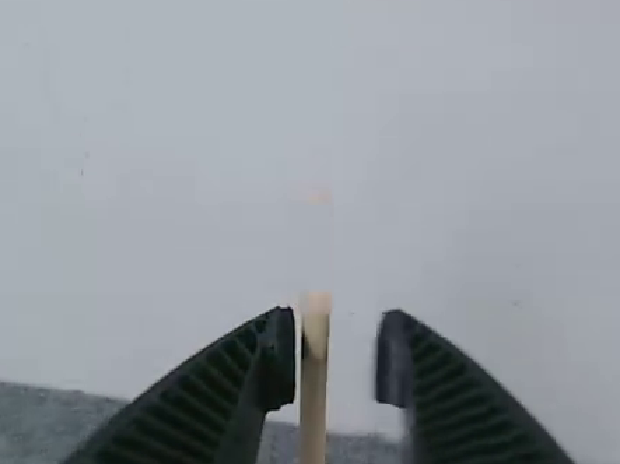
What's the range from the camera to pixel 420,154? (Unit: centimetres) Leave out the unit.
34.3
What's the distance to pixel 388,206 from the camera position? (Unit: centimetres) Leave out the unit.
36.1
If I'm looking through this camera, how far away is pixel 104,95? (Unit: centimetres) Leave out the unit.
35.3
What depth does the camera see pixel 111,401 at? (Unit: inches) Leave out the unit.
17.8
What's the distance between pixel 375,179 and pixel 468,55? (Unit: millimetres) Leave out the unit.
84
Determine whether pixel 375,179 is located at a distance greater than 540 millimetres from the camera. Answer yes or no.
No
